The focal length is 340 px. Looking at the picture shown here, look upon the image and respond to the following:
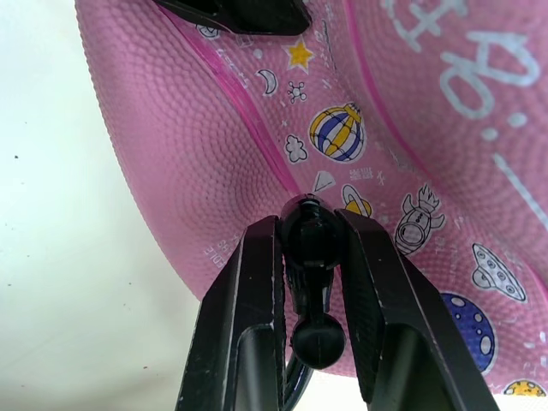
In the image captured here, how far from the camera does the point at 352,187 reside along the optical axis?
0.381 ft

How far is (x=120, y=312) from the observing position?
0.152 meters

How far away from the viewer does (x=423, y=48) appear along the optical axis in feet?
0.211

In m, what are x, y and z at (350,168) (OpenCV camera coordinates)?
(0.027, -0.012, 0.116)

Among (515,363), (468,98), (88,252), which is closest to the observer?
(468,98)

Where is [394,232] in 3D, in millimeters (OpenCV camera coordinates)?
(38, 9, 106)

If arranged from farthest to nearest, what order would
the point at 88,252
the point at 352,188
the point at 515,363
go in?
the point at 88,252 → the point at 352,188 → the point at 515,363

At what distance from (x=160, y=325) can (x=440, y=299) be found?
0.132 metres

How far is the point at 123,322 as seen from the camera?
15.2cm

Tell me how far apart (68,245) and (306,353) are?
0.120m

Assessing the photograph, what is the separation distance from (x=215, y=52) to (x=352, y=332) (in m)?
0.091

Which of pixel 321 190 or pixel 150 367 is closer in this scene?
pixel 321 190

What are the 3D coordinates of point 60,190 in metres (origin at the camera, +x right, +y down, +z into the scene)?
(-0.096, -0.006, 0.150)

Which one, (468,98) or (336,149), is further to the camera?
(336,149)

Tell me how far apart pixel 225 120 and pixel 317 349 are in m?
0.073

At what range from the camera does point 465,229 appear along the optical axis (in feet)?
0.307

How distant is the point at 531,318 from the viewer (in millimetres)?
88

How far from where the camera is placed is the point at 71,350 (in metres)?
0.143

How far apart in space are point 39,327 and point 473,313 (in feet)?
0.533

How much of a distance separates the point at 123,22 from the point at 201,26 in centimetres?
2.3

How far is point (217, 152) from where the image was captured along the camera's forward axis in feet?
0.361

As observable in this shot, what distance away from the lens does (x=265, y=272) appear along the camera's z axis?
0.072 m

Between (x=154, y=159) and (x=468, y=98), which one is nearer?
(x=468, y=98)
